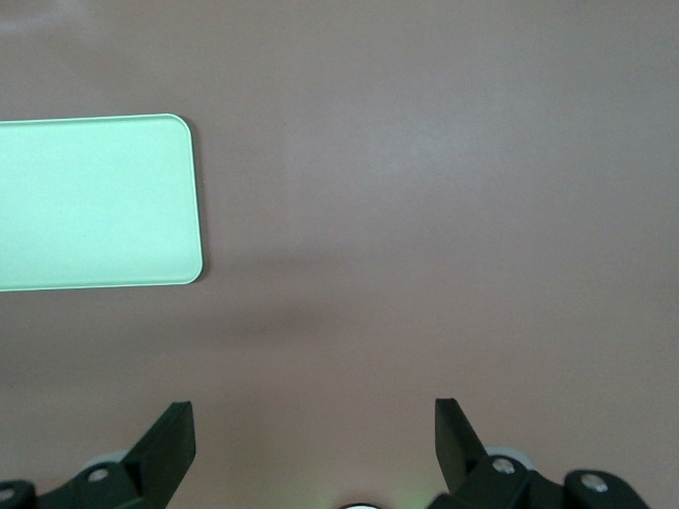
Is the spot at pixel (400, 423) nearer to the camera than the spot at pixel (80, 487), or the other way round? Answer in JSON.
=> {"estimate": "spot at pixel (80, 487)"}
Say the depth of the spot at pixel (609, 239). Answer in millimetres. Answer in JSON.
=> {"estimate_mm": 644}
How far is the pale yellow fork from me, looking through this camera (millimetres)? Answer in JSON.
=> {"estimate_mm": null}
